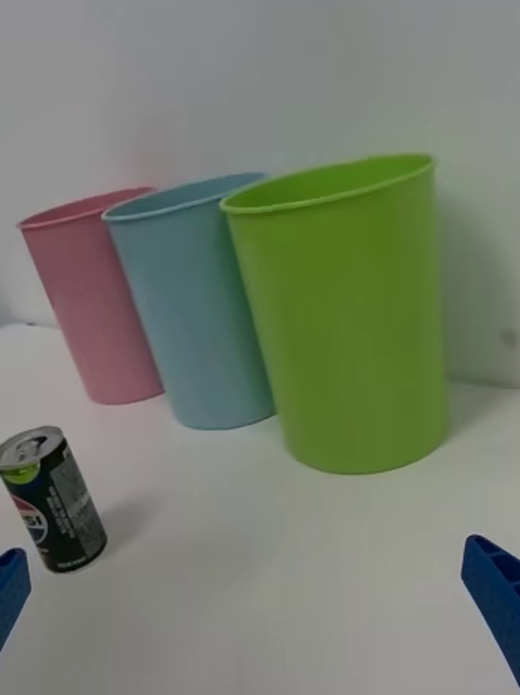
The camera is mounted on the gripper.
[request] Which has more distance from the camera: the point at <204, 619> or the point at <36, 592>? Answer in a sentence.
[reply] Checking the point at <36, 592> against the point at <204, 619>, the farther from the camera turns out to be the point at <36, 592>.
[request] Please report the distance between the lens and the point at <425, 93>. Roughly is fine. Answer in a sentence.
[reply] Measured from the camera, the point at <425, 93> is 0.49 metres away.
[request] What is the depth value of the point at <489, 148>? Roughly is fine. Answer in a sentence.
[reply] Judging by eye, the point at <489, 148> is 0.48 metres from the camera.
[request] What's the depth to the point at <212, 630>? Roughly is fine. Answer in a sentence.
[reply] From the lens, the point at <212, 630> is about 0.35 metres away.
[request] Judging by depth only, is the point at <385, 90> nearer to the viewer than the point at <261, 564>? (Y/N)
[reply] N.
